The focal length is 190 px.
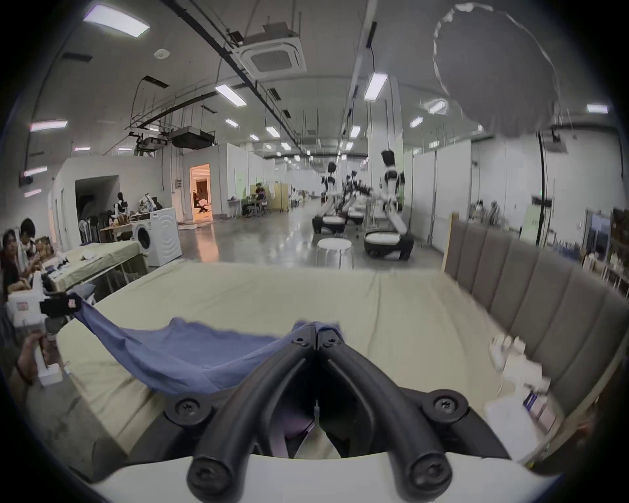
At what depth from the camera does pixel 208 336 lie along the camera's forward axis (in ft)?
1.688

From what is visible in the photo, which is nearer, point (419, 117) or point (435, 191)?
point (435, 191)

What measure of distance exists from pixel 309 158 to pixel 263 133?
256.5cm

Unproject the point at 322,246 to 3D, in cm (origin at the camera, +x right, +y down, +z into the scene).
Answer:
(6.9, -4.6, 164.8)

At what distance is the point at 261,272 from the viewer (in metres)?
1.052

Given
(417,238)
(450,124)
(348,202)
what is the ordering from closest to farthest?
1. (417,238)
2. (348,202)
3. (450,124)

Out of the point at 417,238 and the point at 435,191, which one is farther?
the point at 417,238

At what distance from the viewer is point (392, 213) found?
244.8cm

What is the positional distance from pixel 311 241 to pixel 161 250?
2.673m

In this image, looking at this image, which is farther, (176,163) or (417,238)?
(176,163)

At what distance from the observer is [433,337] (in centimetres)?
50.1

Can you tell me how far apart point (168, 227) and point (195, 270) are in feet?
6.669

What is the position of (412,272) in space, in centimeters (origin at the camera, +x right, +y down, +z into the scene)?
(59.2, 12.9, 101.8)

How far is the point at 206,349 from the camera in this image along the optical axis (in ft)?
1.507

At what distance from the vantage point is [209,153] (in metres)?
6.230

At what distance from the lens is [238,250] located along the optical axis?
3.129 metres

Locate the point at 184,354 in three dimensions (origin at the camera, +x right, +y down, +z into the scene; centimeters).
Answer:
(-39.6, 31.4, 42.4)

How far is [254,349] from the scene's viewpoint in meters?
0.489

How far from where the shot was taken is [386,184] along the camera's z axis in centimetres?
231.3

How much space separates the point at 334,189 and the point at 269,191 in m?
4.630

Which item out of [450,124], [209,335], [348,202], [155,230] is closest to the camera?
[209,335]

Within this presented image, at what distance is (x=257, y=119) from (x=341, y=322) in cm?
950.2

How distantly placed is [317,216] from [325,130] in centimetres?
617.8
